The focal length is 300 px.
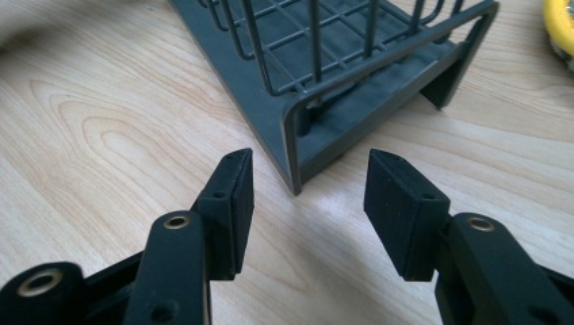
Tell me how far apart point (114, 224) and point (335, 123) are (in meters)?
0.118

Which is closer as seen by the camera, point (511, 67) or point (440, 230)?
point (440, 230)

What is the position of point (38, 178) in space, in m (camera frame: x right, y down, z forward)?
(-0.142, 0.009, 0.167)

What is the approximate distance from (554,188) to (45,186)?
254 mm

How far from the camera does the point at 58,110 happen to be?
0.195 meters

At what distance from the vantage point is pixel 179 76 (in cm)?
19.8

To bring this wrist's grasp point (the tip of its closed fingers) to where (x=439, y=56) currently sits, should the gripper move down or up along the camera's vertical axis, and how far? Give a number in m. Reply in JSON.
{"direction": "up", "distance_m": 0.050}

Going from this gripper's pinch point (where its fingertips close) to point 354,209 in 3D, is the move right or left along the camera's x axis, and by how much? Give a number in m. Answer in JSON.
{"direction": "right", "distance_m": 0.022}

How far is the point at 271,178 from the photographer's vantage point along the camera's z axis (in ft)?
0.486

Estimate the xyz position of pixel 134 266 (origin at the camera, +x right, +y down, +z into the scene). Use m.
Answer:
(-0.035, 0.024, 0.067)

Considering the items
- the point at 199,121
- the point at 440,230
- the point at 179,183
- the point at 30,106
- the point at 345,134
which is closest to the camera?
the point at 440,230

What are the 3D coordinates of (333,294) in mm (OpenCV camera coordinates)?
(19, 53, 117)

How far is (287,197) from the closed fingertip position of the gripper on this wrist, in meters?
0.032

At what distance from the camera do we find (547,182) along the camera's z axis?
0.129m

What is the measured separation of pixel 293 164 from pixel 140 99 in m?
0.130

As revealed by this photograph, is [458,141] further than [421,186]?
Yes

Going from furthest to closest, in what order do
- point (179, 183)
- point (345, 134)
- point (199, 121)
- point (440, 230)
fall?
point (199, 121) > point (179, 183) > point (345, 134) > point (440, 230)

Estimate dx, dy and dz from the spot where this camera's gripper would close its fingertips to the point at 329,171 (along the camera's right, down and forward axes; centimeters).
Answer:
(1.3, -0.2, 3.4)

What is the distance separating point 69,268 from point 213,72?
6.32 inches

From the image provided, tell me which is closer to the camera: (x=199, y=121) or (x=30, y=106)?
(x=199, y=121)

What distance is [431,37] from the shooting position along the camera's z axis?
0.099 meters

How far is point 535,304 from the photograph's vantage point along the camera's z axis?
4.7 centimetres

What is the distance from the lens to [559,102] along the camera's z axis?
0.149 meters

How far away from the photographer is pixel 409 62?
0.407ft

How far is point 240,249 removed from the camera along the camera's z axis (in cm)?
7.9

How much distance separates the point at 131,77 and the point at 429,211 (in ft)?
0.677

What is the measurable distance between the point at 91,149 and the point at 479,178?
8.20 inches
